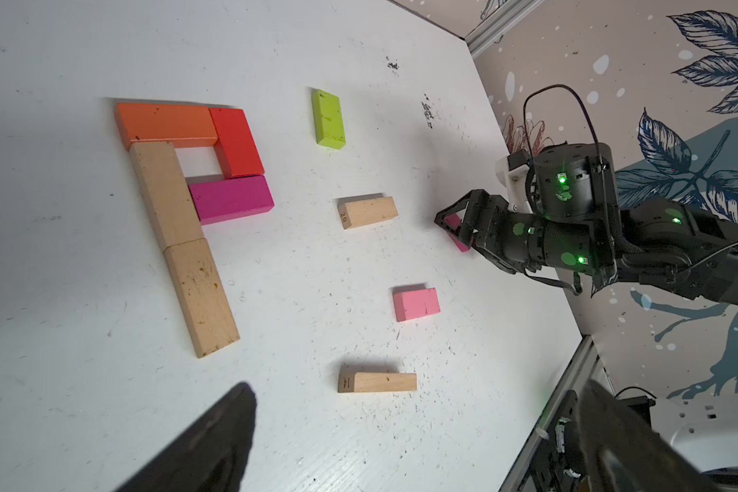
[request] Seen from my wrist camera, is the orange block seen at (181, 125) above or below my line, and how far?
[reply] Up 3 cm.
[request] Measure the gap from the fingertips to the magenta block seen at (233, 198).
[reply] 24 cm.
[request] sideways and vertical correction to aim the gripper at the red block seen at (236, 151)?
[reply] Left 15 cm; up 0 cm.
[request] How far in front of the tool tip does the red block seen at (236, 151) sit along the approach axis, ignoring sideways offset?
[reply] 21 cm.
